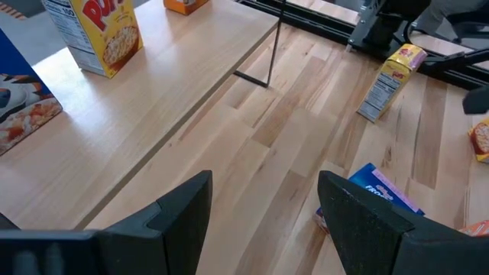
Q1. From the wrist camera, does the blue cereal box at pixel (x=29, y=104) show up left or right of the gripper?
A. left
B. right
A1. A

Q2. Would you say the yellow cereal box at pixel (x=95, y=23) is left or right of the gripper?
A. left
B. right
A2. A

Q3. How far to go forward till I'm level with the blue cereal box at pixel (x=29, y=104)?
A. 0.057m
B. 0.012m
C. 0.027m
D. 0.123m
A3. D

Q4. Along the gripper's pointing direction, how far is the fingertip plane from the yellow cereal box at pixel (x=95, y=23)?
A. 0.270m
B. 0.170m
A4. B

